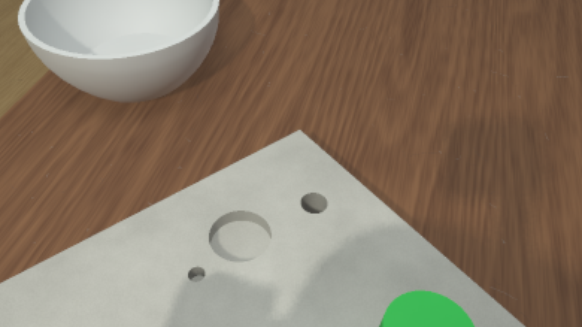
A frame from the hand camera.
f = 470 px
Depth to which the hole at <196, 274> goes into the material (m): 0.009
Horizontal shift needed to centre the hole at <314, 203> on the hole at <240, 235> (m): 0.047
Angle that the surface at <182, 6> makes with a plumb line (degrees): 26
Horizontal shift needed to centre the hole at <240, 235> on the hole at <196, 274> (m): 0.032
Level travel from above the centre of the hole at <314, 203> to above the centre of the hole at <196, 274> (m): 0.077
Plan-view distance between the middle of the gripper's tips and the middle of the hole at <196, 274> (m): 0.077
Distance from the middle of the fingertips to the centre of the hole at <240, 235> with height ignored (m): 0.096
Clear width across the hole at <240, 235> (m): 0.034
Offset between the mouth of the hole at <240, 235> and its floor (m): 0.009
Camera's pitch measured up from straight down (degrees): 44
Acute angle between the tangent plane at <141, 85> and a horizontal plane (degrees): 64
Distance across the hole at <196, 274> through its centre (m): 0.009
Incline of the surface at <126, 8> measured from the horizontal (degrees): 59
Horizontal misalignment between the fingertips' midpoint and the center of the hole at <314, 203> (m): 0.123
